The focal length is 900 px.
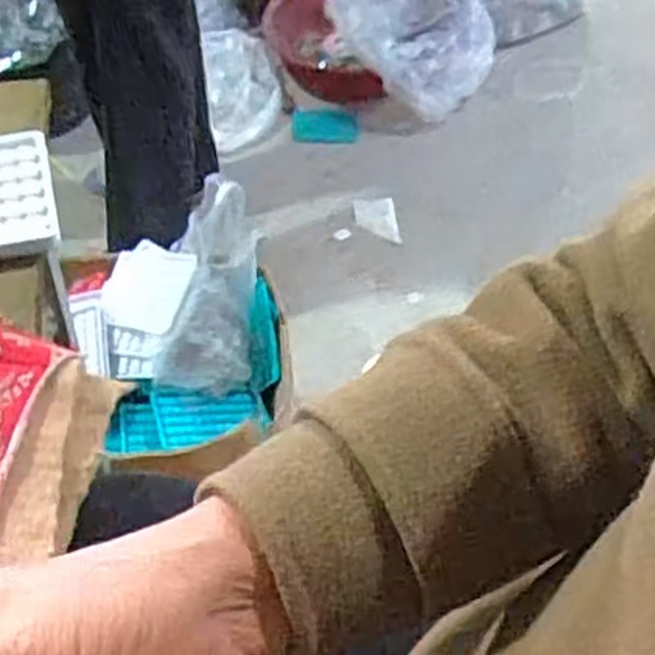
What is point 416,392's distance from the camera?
30.1 cm

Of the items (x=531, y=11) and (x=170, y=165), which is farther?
(x=531, y=11)

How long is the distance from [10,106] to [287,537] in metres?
0.432

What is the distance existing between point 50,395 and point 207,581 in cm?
20.1

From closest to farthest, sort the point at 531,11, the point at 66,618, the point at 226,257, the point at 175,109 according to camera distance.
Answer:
1. the point at 66,618
2. the point at 226,257
3. the point at 175,109
4. the point at 531,11

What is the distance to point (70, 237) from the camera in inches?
63.38

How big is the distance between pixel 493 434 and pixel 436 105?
4.987 feet

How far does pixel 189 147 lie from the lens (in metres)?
1.387

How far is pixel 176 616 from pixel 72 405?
0.203 metres

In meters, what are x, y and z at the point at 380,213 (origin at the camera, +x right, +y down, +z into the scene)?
(0.091, -0.198, 1.618)

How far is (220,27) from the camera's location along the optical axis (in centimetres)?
184.3

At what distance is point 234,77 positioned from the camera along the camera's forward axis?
173.1 centimetres

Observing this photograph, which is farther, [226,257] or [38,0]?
[38,0]

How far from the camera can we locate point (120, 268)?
1.058 metres

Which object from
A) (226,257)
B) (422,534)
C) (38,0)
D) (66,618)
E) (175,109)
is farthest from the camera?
(38,0)

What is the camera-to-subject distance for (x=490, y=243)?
1.639 meters

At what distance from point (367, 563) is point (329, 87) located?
1.618 meters

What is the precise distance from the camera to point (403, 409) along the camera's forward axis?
29.6 cm

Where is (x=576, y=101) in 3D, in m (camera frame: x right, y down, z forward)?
(0.484, -0.439, 1.850)

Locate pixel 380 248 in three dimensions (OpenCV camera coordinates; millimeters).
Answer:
(89, -134, 1575)

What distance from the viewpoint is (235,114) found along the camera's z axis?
1728 millimetres

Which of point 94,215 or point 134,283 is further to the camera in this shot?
point 94,215

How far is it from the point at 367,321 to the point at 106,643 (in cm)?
124.8
